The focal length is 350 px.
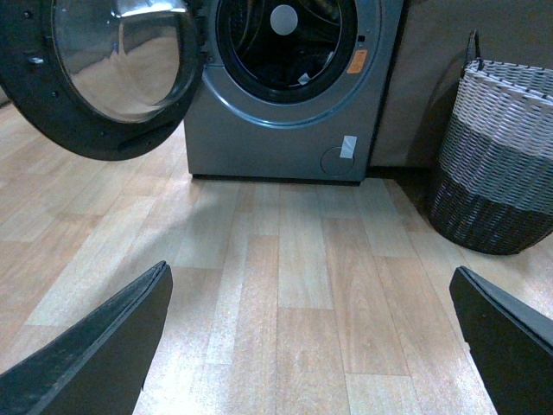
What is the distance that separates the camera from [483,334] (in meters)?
0.088

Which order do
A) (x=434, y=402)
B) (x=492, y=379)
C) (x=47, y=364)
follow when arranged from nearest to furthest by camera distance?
(x=47, y=364) < (x=492, y=379) < (x=434, y=402)

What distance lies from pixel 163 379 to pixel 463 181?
86.2cm

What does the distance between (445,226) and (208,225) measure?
698mm

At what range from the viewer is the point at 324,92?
3.358 ft

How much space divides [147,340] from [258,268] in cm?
79.4

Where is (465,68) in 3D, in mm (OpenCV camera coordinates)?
(491, -373, 887)

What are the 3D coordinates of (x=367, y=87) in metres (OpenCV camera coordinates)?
(0.268, -0.365, 1.006)

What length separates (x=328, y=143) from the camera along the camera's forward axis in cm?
112.4

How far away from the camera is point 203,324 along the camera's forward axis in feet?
2.370

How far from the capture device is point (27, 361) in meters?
0.064

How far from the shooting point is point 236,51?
100.3 cm

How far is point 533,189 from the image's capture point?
81.4cm

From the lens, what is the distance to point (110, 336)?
71mm

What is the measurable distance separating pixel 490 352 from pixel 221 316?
0.706 meters

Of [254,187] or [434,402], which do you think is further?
[254,187]

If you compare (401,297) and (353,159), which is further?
(353,159)
